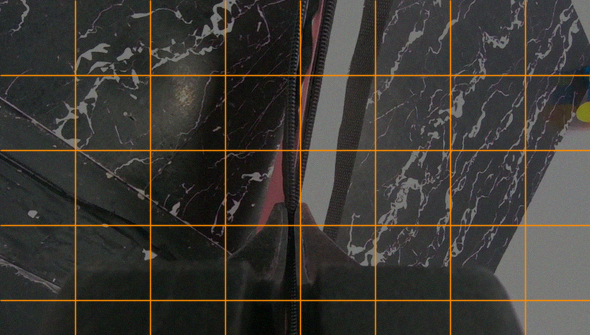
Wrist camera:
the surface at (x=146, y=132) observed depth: 27.6 centimeters.
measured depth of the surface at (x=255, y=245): 9.1 centimeters.
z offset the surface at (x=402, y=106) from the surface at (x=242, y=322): 36.7 centimeters.
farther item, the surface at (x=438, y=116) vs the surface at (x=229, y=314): The surface at (x=438, y=116).
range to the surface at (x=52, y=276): 25.4 centimeters.
